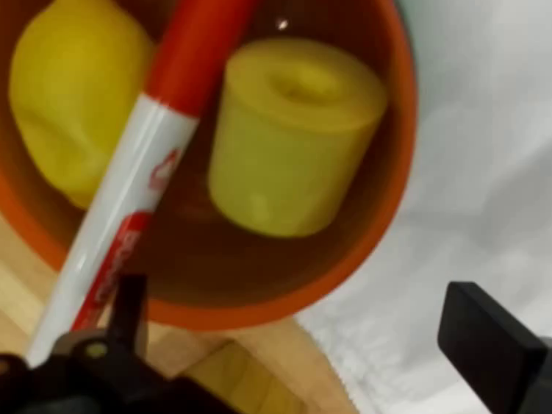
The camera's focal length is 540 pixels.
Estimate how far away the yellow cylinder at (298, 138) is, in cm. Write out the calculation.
Physical size ≈ 4.9 cm
Edge pixels: (282, 237), (314, 41)
Size in the image = √((314 − 282)² + (237 − 41)²) = 199 px
Depth = focal length × physical size ÷ size in the image = 540 × 4.9 ÷ 199 = 13.3 cm
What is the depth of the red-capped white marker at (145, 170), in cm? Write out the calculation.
Physical size ≈ 1.5 cm
Edge pixels: (113, 155), (168, 181)
Size in the image = √((168 − 113)² + (181 − 155)²) = 61 px
Depth = focal length × physical size ÷ size in the image = 540 × 1.5 ÷ 61 = 13.3 cm
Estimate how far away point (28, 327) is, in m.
0.278
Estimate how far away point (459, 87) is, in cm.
16.1
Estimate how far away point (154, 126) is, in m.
0.127
